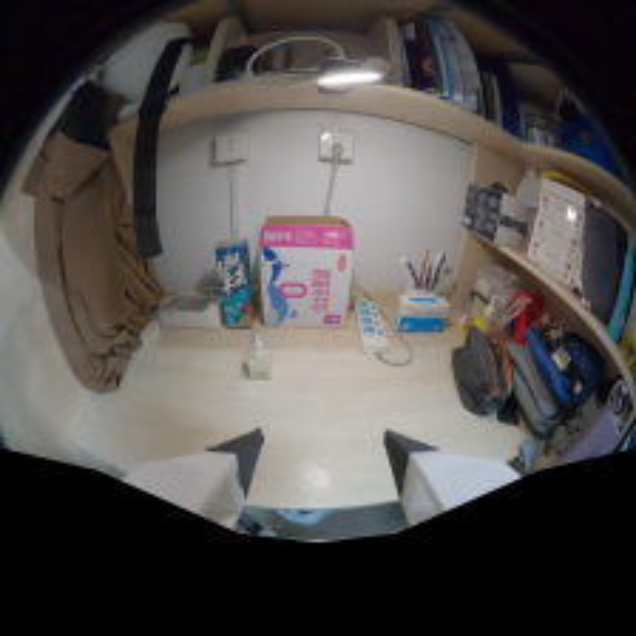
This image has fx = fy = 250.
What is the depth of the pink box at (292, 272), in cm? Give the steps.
True size ≈ 22.0 cm
Edges: (259, 272), (350, 272)
Size in pixels = 350 - 259 = 91 px
Depth = focal length * true size / size in pixels = 250 * 22.0 / 91 = 60.4 cm
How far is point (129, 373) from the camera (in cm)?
47.8
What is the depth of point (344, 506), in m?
0.295
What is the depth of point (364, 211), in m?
0.681
